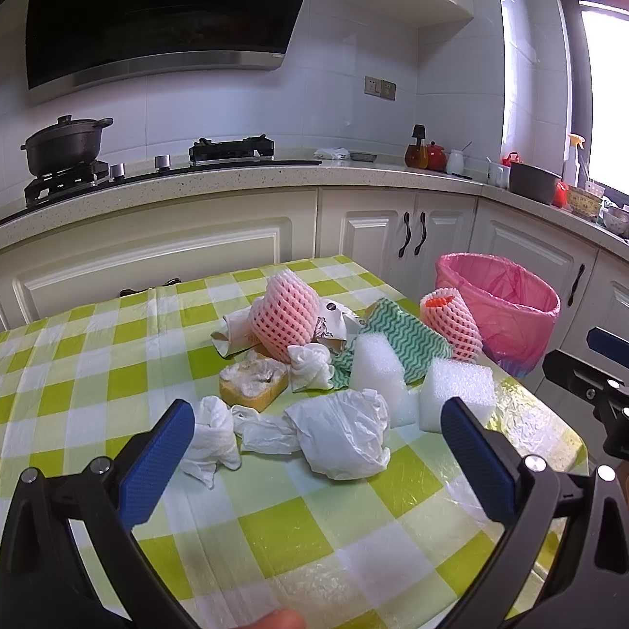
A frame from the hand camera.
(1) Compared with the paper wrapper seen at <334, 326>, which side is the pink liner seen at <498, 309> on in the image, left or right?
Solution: right
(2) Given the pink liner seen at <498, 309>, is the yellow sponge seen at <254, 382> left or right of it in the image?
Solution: left
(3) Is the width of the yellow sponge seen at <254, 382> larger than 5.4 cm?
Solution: yes
